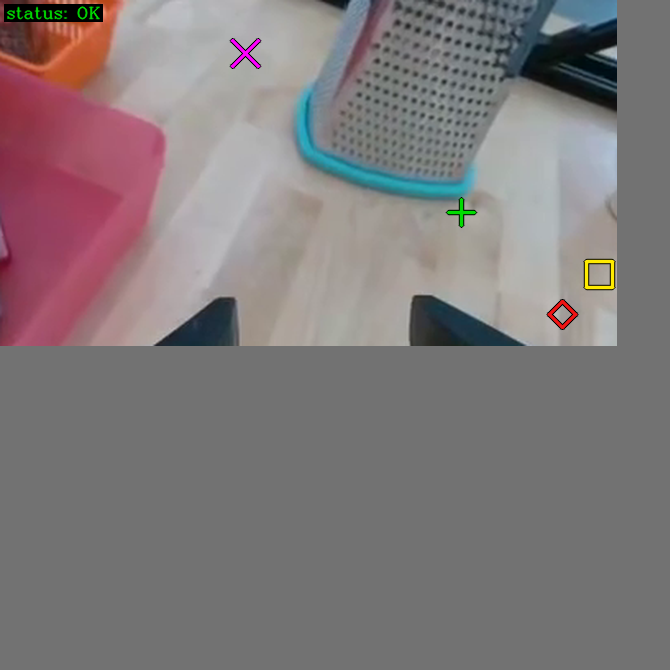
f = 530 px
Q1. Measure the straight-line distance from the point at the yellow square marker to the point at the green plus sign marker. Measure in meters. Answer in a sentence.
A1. From the point at the yellow square marker to the point at the green plus sign marker it is 0.116 meters.

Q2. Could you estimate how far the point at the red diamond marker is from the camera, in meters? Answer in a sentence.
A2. Looking through the camera, the point at the red diamond marker is about 0.387 meters away.

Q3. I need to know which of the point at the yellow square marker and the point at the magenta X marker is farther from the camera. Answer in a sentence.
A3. For the point at the yellow square marker versus the point at the magenta X marker, the deeper object is the point at the magenta X marker.

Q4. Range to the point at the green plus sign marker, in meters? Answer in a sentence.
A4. Relative to the camera, the point at the green plus sign marker sits at a depth of 0.433 meters.

